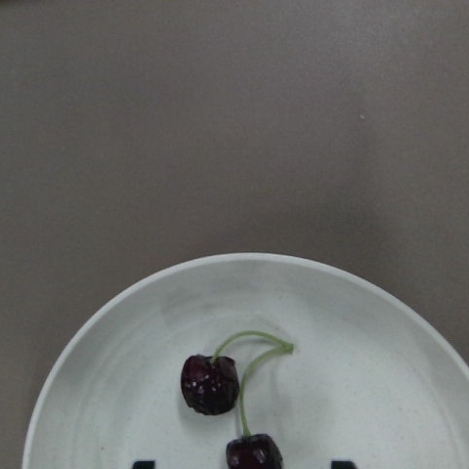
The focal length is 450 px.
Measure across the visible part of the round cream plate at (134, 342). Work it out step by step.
Real size ≈ 16.2 cm
Edge pixels: (57, 361), (462, 361)
Size in pixels = 462 - 57 = 405 px
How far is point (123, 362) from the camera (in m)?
0.209
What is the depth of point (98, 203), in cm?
22.7
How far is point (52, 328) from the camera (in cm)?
22.6
